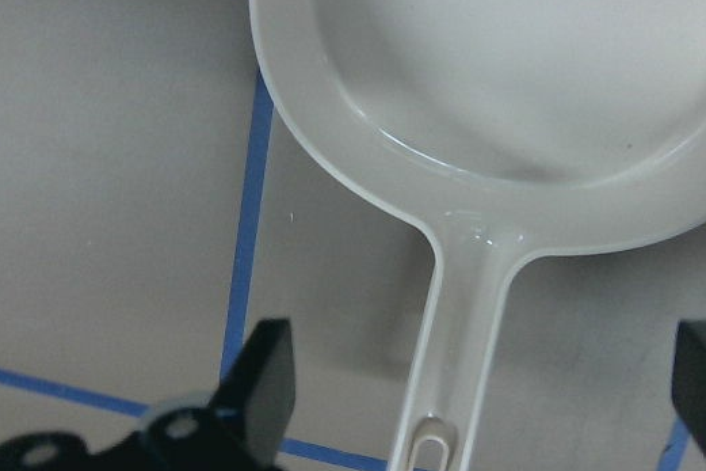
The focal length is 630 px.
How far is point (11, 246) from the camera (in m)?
0.323
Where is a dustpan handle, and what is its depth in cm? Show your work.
Position in the image: (479, 261)
Edges: (410, 369), (486, 385)
Size in the image = √((486 - 410)² + (385 - 369)²) = 78 px
Actual size ≈ 3.1 cm
Depth = focal length · actual size / size in the image = 630 · 3.1 / 78 = 25.0 cm
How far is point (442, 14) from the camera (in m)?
0.275
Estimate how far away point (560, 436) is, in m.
0.315
